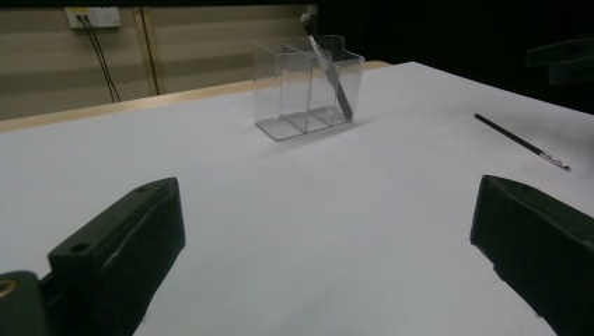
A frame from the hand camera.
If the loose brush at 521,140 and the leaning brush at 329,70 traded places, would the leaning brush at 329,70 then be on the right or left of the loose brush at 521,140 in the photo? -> right
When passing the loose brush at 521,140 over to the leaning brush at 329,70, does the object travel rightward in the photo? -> no
